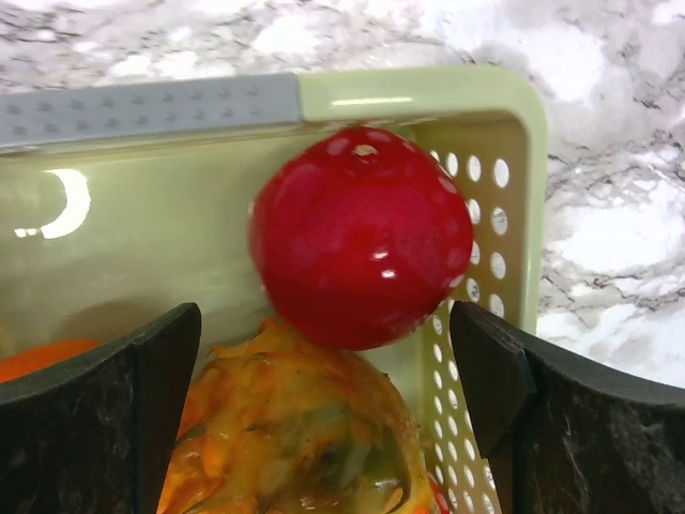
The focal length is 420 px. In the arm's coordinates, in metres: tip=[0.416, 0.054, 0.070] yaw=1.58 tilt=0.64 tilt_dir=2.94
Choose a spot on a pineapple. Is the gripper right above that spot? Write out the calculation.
Pineapple: at (293, 427)
Where the gripper would land: (325, 310)
Error right in the image ≈ -0.013 m
Error up in the image ≈ -0.028 m
Image right, in the arm's axes = (cos(yaw), sin(yaw)) = (cos(1.58), sin(1.58)) = (-0.009, 1.000)
Image up, in the arm's axes = (-sin(yaw), cos(yaw)) = (-1.000, -0.009)
Move = error right · image right + error up · image up = -0.013 · (-0.009, 1.000) + (-0.028) · (-1.000, -0.009) = (0.028, -0.013) m
Target = tip + move = (0.416, 0.054) + (0.028, -0.013) = (0.444, 0.041) m
Distance to move = √(0.028² + (-0.013)²) = 0.031 m
Lined up (within 0.02 m)? 0.031 ≥ 0.02, so no
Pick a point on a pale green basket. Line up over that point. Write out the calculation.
Pale green basket: at (130, 182)
Where the gripper would land: (325, 310)
Error right in the image ≈ -0.075 m
Error up in the image ≈ 0.042 m
Image right, in the arm's axes = (cos(yaw), sin(yaw)) = (cos(1.58), sin(1.58)) = (-0.009, 1.000)
Image up, in the arm's axes = (-sin(yaw), cos(yaw)) = (-1.000, -0.009)
Move = error right · image right + error up · image up = -0.075 · (-0.009, 1.000) + 0.042 · (-1.000, -0.009) = (-0.041, -0.075) m
Target = tip + move = (0.416, 0.054) + (-0.041, -0.075) = (0.375, -0.021) m
Distance to move = √((-0.041)² + (-0.075)²) = 0.085 m
Lined up before moving (within 0.02 m)? 0.085 ≥ 0.02, so no
